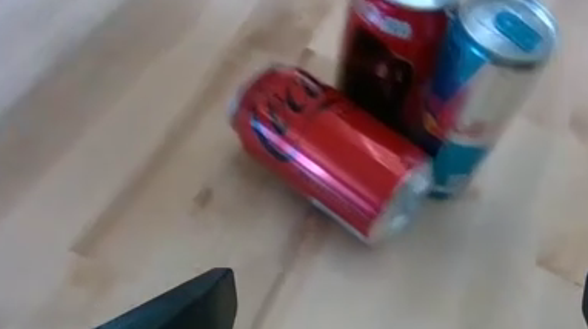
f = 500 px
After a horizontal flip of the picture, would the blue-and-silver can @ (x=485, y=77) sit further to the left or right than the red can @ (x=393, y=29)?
left
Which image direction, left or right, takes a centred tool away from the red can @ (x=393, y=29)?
left
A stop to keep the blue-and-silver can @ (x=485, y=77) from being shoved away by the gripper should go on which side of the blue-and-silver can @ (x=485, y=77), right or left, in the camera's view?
right
